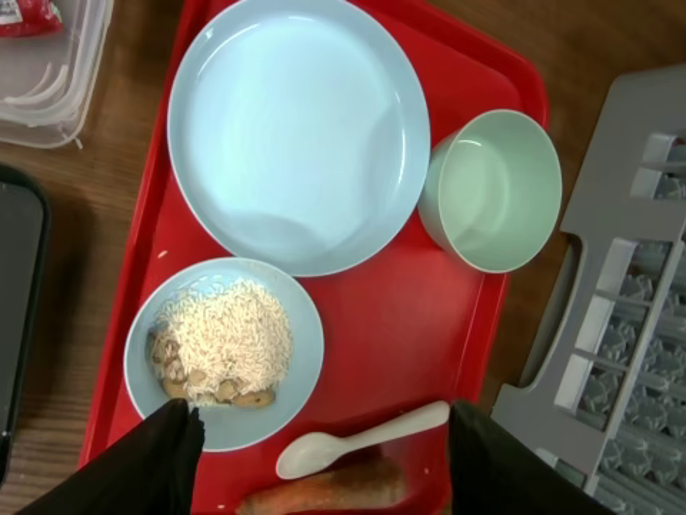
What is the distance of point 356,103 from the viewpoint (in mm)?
331

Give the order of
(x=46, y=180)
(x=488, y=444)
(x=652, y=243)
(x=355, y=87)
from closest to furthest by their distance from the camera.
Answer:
(x=488, y=444), (x=46, y=180), (x=355, y=87), (x=652, y=243)

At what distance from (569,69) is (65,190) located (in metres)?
0.418

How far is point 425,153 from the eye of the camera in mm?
338

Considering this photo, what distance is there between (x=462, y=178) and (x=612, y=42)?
0.700 feet

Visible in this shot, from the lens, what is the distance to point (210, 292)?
28.8cm

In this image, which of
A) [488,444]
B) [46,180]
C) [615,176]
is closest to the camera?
[488,444]

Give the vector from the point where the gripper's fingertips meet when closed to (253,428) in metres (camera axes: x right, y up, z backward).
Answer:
(-0.052, -0.075, -0.198)

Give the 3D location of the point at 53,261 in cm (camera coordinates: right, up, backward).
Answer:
(-17.4, -0.2, -27.1)

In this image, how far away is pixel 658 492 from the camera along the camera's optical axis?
1.560ft

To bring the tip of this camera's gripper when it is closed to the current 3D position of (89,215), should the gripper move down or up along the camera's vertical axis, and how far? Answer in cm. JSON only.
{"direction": "up", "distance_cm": 6.0}

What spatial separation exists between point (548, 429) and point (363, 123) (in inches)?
11.49

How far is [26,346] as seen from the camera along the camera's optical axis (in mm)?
260

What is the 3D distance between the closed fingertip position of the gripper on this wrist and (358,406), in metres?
0.288

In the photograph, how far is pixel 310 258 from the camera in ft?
1.073

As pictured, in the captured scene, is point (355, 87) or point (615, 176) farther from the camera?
point (615, 176)

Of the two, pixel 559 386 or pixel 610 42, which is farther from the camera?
pixel 610 42

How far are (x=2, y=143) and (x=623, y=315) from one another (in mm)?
448

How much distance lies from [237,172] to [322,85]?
0.278 feet

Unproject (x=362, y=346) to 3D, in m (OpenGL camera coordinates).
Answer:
(0.015, -0.070, -0.364)

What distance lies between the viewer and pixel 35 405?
275 millimetres

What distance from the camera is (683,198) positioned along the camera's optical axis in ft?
1.187

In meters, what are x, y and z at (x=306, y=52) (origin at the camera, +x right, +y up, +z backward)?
(-0.025, 0.138, -0.311)

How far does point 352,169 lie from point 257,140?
7.2 centimetres

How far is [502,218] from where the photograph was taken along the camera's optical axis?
0.395 m

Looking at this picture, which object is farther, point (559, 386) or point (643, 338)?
point (559, 386)

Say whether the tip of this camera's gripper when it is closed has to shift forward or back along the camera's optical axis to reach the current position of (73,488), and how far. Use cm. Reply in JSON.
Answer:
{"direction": "back", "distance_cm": 3.7}
